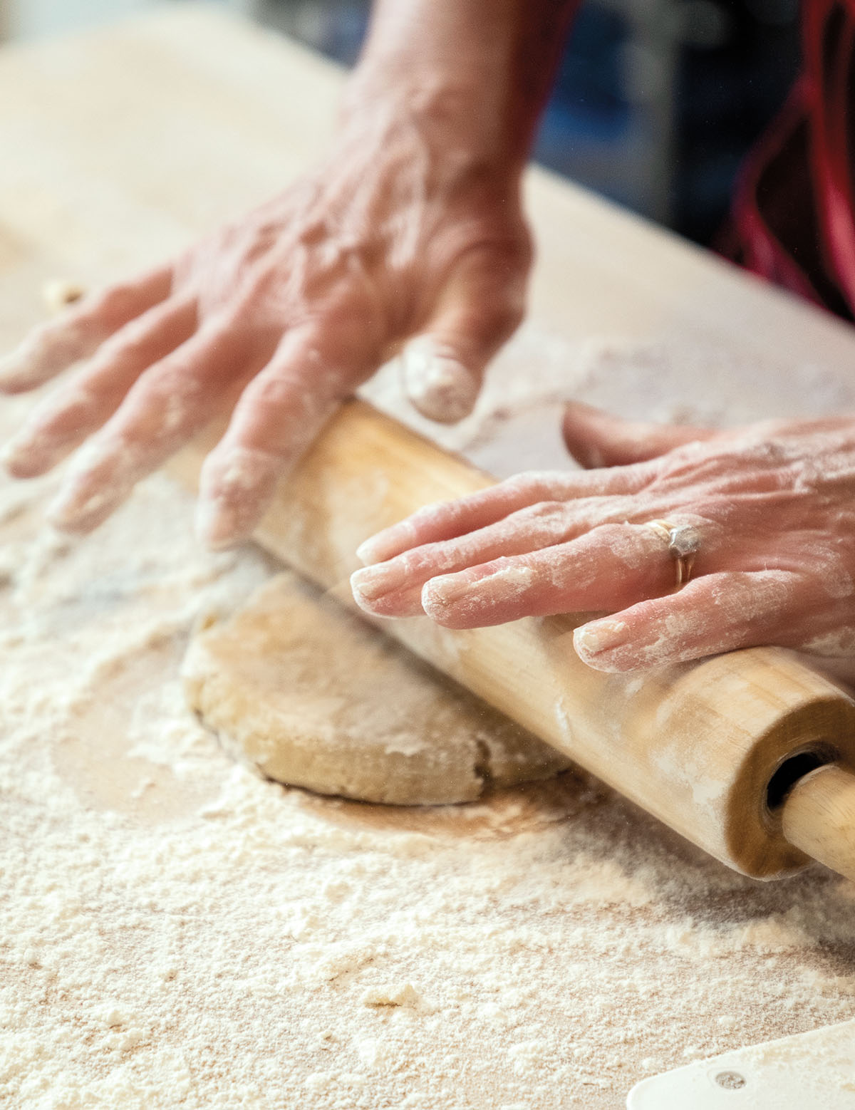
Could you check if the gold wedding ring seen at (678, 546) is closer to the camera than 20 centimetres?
No
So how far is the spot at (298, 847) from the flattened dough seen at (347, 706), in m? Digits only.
0.054
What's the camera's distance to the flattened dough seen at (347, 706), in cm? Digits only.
58.1
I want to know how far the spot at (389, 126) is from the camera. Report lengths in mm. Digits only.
741
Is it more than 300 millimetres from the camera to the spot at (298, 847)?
Yes
